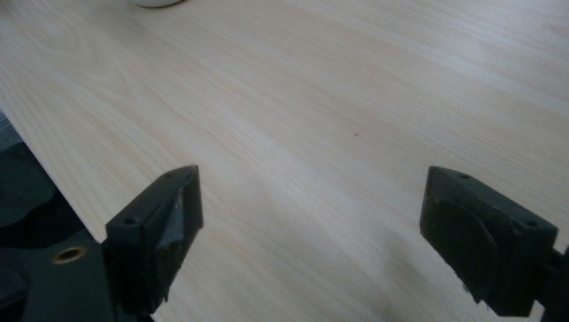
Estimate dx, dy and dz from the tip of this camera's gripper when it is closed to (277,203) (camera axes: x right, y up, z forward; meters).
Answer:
(-0.012, -0.013, 0.022)

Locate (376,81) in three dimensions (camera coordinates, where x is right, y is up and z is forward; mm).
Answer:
(51, 44, 162)

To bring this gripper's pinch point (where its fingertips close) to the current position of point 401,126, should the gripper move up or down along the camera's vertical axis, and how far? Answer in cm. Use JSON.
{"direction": "up", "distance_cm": 2.3}

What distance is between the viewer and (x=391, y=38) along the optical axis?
0.178 meters

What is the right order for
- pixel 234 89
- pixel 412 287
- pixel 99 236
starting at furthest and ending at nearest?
pixel 234 89 → pixel 99 236 → pixel 412 287

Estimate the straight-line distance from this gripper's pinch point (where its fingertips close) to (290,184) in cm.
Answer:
2.7

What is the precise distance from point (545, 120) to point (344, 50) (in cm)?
10.7

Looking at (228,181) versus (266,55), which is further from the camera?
(266,55)

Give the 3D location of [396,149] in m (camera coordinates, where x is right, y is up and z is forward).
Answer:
(0.054, 0.005, 0.139)

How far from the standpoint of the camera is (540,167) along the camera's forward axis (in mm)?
125

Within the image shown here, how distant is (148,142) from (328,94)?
10.5 centimetres

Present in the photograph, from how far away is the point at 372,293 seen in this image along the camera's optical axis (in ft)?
0.364

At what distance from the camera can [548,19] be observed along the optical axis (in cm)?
16.5

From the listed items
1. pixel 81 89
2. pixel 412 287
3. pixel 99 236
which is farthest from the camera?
pixel 81 89

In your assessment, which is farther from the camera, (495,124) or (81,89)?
(81,89)

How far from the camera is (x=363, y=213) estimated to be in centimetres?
12.7

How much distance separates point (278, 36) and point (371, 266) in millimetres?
152

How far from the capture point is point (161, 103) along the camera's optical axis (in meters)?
0.178

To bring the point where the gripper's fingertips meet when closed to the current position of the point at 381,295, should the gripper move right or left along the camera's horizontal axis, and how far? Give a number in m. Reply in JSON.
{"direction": "right", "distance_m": 0.028}

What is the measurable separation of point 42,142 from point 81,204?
6.0cm

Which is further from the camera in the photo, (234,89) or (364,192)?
(234,89)

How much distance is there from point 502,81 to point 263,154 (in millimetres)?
129

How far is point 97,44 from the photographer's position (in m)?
0.221

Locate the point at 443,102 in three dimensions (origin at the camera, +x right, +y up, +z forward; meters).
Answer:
(0.082, 0.030, 0.149)

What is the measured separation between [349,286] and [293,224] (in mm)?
34

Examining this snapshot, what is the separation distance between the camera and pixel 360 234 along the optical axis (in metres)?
0.123

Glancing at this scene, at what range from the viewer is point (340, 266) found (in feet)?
0.386
